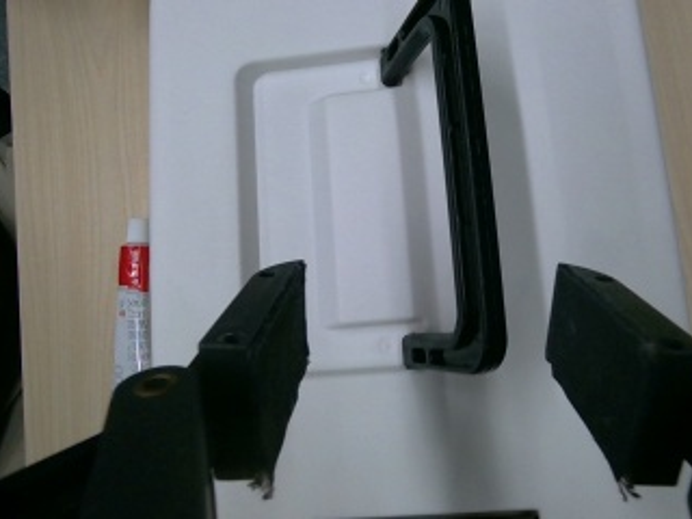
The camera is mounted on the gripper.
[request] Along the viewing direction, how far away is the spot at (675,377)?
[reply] 6.4 cm
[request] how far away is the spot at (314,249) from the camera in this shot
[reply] 16.2 cm
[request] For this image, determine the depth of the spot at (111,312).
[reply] 32.3 cm
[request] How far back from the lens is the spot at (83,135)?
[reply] 34.1 cm
